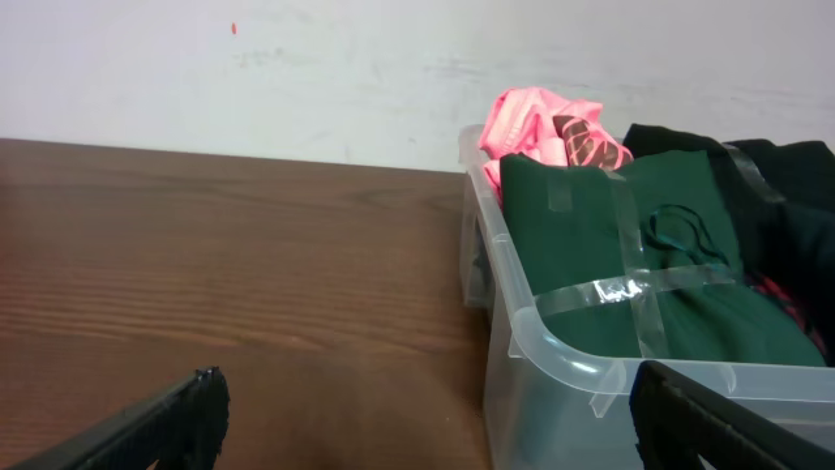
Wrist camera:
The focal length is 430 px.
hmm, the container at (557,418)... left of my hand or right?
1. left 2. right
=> 2
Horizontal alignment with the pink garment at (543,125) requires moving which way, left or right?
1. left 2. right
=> 2
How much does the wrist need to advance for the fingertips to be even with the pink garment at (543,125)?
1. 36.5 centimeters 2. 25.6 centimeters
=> 2
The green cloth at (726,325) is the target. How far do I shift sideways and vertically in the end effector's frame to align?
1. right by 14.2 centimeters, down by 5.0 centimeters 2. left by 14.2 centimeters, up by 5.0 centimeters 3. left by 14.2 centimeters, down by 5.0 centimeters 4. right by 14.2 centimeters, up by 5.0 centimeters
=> 1
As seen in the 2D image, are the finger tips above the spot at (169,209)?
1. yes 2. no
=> 2
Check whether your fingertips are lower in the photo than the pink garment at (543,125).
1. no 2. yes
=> 2
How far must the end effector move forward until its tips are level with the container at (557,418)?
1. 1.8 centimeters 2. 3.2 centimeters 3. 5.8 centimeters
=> 3
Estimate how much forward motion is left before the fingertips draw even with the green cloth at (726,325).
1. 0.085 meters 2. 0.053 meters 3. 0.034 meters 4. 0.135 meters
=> 1
